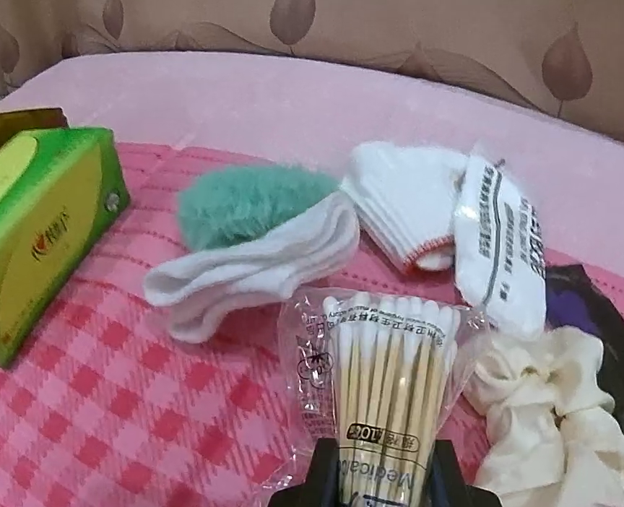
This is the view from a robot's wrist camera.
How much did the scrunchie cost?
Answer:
Can't tell from the photo.
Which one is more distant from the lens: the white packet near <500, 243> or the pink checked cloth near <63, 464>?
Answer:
white packet
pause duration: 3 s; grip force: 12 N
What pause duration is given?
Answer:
3 s
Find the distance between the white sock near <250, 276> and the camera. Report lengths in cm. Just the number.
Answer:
16.7
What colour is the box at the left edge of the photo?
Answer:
The box is green and yellow-green.
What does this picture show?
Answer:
A gripper holds a clear packet of cotton swabs above a pink checked cloth scattered with small household items, including white fabric pieces, a fluffy item, a scrunchie and a tissue-style box.
